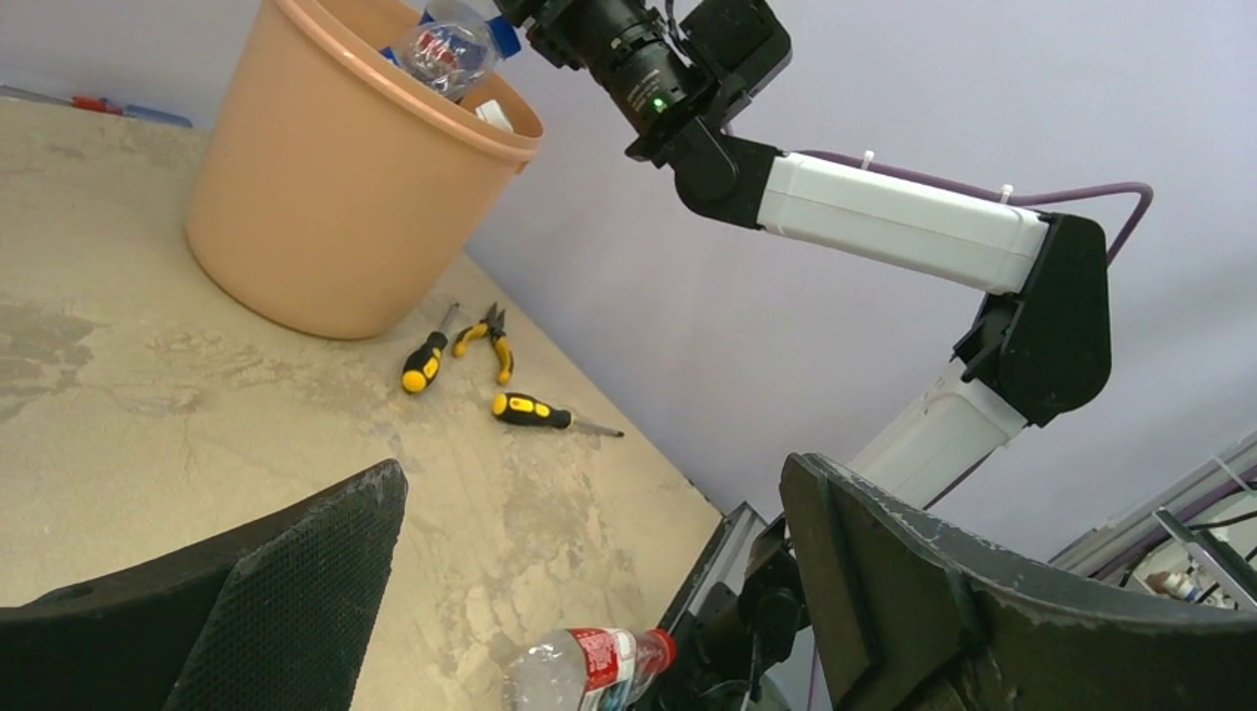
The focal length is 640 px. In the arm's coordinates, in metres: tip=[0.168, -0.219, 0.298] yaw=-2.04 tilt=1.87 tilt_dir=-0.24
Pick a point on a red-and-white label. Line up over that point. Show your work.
Red-and-white label: pixel (608, 645)
Going straight down, the gripper lands: below the picture
Error right in the picture ≈ 0.159 m
Error up in the picture ≈ 0.179 m
Picture right, in the arm's axes = (cos(yaw), sin(yaw)) = (cos(-2.04), sin(-2.04)) = (-0.452, -0.892)
Picture up, in the arm's axes = (-sin(yaw), cos(yaw)) = (0.892, -0.452)
Move = error right · picture right + error up · picture up = 0.159 · (-0.452, -0.892) + 0.179 · (0.892, -0.452) = (0.088, -0.223) m
Goal = tip + move = (0.168, -0.219) + (0.088, -0.223) = (0.256, -0.442) m
Distance to move = √(0.088² + (-0.223)²) = 0.240 m
Lined up before moving (within 0.02 m)? 0.240 ≥ 0.02, so no
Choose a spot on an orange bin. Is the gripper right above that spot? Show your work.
Orange bin: pixel (359, 171)
Going straight down, the gripper lands: below the picture
Error right in the picture ≈ -0.157 m
Error up in the picture ≈ 0.359 m
Picture right, in the arm's axes = (cos(yaw), sin(yaw)) = (cos(-2.04), sin(-2.04)) = (-0.452, -0.892)
Picture up, in the arm's axes = (-sin(yaw), cos(yaw)) = (0.892, -0.452)
Move = error right · picture right + error up · picture up = -0.157 · (-0.452, -0.892) + 0.359 · (0.892, -0.452) = (0.391, -0.022) m
Goal = tip + move = (0.168, -0.219) + (0.391, -0.022) = (0.559, -0.241) m
Distance to move = √(0.391² + (-0.022)²) = 0.392 m
Lined up (within 0.02 m)? 0.392 ≥ 0.02, so no
